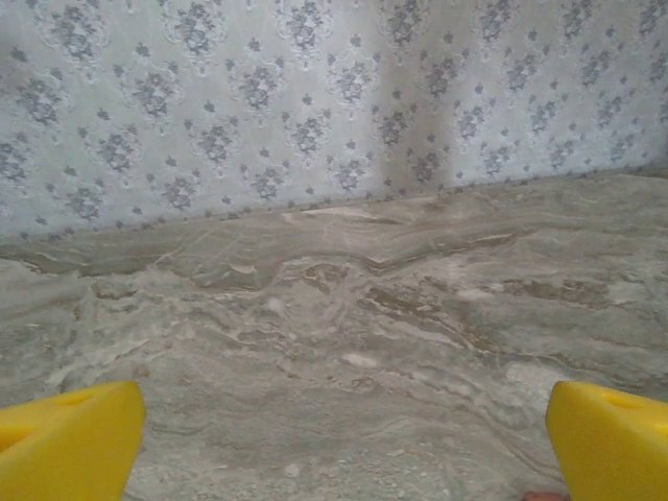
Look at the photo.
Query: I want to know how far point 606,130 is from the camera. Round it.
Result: I'd estimate 64 centimetres.
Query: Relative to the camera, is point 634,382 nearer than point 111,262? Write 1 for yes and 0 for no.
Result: 1
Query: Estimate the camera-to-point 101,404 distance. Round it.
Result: About 8 centimetres from the camera.
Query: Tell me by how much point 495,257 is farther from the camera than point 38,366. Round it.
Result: Around 13 centimetres deeper.
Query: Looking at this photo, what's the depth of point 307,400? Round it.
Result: About 35 centimetres from the camera.
